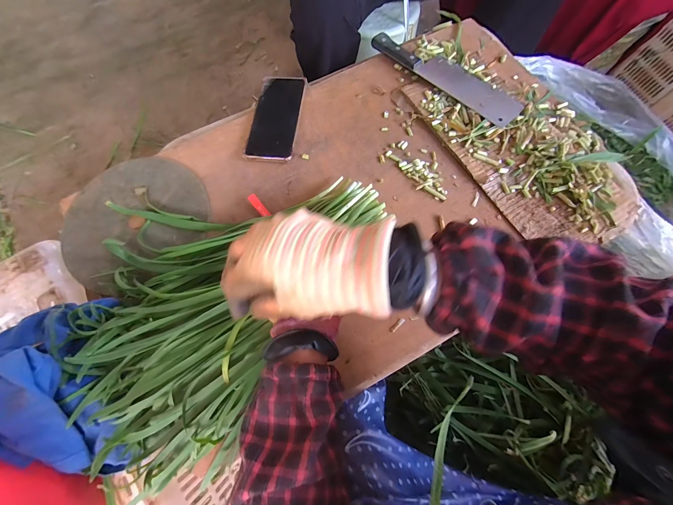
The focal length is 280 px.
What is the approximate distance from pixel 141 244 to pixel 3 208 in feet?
2.853

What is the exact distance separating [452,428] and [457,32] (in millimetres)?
655

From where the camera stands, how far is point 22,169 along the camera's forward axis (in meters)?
0.886

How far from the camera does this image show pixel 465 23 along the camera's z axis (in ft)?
1.689

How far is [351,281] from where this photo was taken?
185 mm

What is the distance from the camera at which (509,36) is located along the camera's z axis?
688 millimetres

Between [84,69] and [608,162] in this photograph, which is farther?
[84,69]

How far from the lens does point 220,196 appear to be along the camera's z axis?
418 mm

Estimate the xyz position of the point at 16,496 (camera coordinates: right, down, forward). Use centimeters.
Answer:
(-28.1, 21.4, 24.7)

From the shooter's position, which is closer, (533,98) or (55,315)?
(55,315)

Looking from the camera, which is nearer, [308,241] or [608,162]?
[308,241]

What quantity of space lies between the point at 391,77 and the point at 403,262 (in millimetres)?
429

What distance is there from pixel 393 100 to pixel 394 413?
51.0 centimetres

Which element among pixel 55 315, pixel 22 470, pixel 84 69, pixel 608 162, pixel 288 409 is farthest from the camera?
pixel 84 69

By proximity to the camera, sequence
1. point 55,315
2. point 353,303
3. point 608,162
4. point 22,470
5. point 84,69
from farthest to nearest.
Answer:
point 84,69, point 608,162, point 55,315, point 22,470, point 353,303

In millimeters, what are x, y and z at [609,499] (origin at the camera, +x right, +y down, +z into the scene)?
(310, 281, 321)

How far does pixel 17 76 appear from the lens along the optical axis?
1.011 m

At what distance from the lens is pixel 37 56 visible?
1.021m

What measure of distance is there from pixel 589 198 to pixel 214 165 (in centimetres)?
53.8

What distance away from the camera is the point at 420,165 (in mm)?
425

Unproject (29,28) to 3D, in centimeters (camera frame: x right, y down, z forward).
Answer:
(-114.8, -83.6, 105.5)

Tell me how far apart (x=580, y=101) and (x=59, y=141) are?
1481 millimetres

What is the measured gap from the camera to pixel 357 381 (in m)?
0.345
